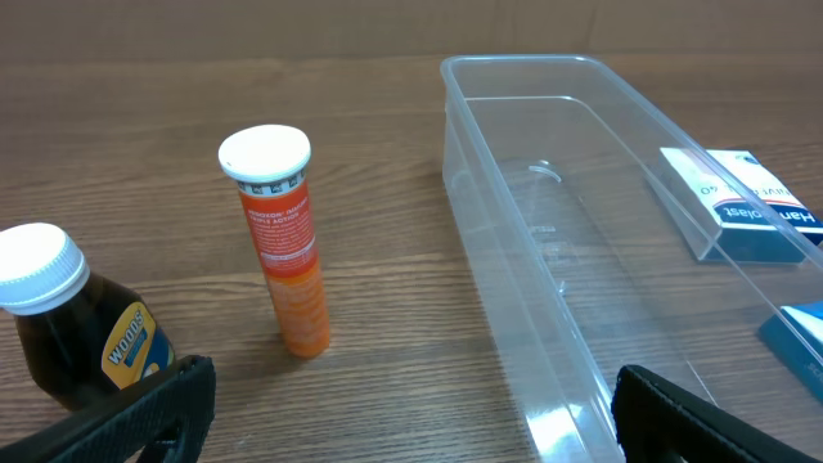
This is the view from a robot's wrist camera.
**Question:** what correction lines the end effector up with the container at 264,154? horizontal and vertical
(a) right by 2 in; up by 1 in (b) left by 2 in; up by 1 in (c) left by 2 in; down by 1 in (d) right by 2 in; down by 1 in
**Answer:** (b) left by 2 in; up by 1 in

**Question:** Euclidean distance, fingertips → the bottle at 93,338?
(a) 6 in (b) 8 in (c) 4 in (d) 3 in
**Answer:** (a) 6 in

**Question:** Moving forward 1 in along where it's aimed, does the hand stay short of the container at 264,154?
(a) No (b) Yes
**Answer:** (b) Yes

